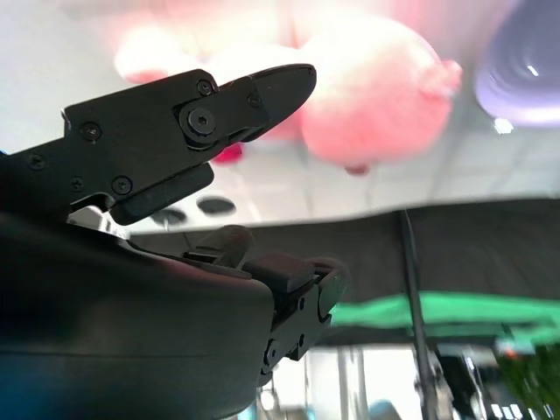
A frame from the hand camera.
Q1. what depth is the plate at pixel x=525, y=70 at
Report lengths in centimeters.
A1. 29.3 centimeters

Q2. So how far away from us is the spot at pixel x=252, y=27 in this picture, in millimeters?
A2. 260 millimeters

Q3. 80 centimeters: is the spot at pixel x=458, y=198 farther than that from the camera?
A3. no

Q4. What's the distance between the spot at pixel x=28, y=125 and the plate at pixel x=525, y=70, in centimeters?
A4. 47.6 centimeters

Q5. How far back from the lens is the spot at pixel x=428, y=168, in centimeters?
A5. 44.6 centimeters

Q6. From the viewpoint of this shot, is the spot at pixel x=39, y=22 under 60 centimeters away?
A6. yes

